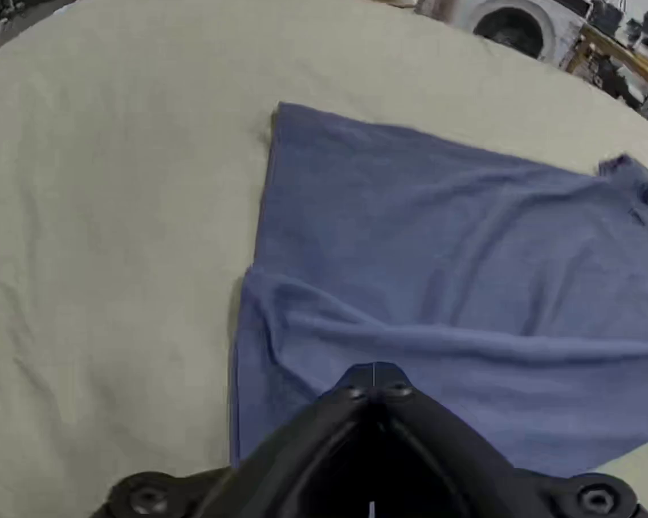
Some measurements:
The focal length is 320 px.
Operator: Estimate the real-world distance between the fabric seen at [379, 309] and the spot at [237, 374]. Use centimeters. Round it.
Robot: About 10 centimetres.
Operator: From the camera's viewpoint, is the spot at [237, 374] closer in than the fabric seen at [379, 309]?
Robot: Yes.
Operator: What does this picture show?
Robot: A black gripper is held over a blue garment lying on a pale, cloth-like surface, with some clutter in the background.
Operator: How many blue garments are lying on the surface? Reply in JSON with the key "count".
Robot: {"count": 1}
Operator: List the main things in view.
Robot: Blue garment, pale cloth surface, black gripper, background clutter
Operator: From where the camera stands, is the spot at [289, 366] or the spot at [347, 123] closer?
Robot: The spot at [289, 366].
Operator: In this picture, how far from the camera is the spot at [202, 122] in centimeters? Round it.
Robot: About 28 centimetres.
